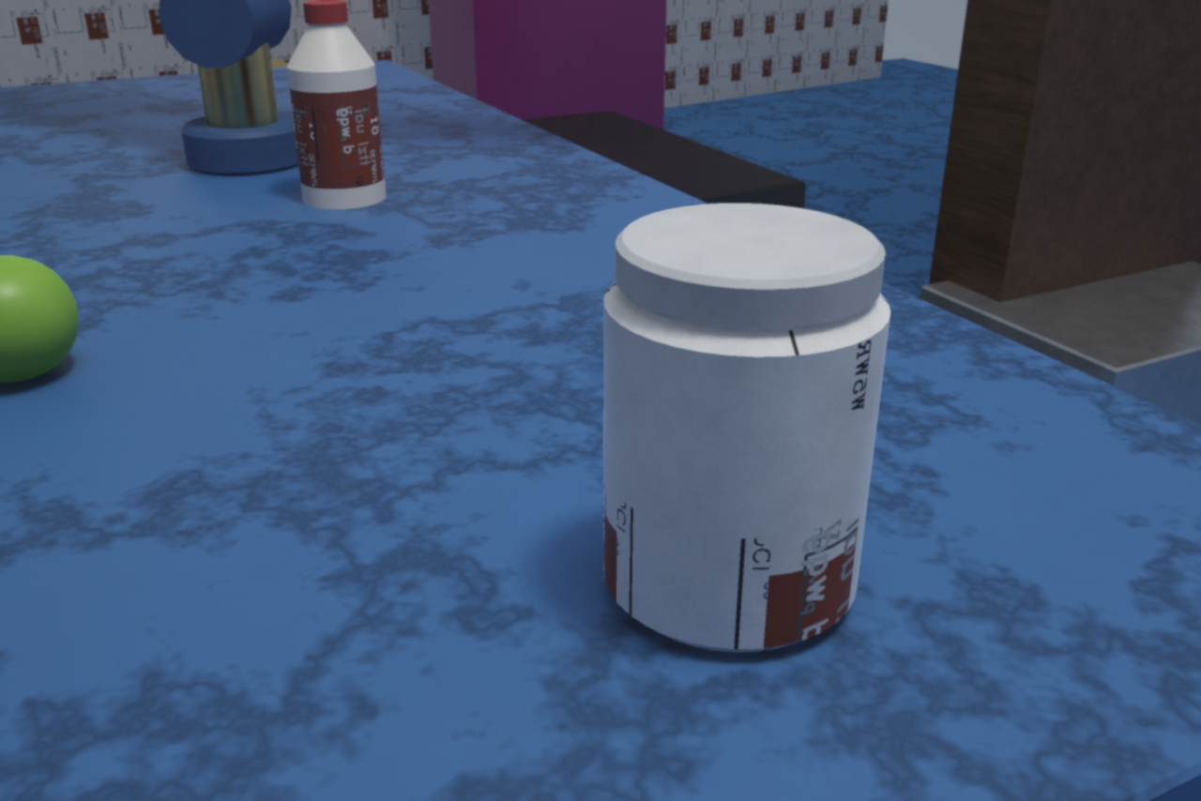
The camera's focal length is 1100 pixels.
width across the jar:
8.2 cm
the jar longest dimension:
14.1 cm
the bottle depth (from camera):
77.6 cm
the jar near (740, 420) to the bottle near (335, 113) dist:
56.4 cm
